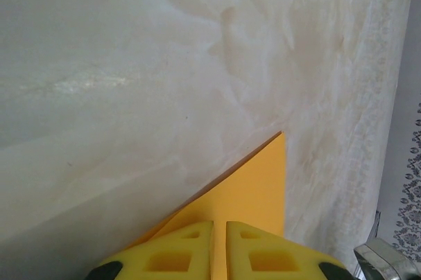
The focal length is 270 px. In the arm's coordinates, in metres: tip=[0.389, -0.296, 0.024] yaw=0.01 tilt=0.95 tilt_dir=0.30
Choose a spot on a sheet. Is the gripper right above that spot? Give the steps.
Sheet: pixel (258, 186)
Where the gripper would land: (200, 226)
Offset right in the picture: about 0.039 m
Offset up in the picture: about 0.002 m
Picture right, in the arm's axes = (cos(yaw), sin(yaw)) = (cos(0.01), sin(0.01)) = (1.000, 0.010)
Picture up, in the arm's axes = (-sin(yaw), cos(yaw)) = (-0.010, 1.000)
Move = offset right * picture right + offset up * picture up = 0.039 * (1.000, 0.010) + 0.002 * (-0.010, 1.000) = (0.039, 0.002) m
New position = tip + move = (0.389, -0.296) + (0.039, 0.002) = (0.428, -0.294) m
Length of the move = sqrt(0.039^2 + 0.002^2) = 0.039 m
Lined up (within 0.02 m)? 0.039 >= 0.02, so no
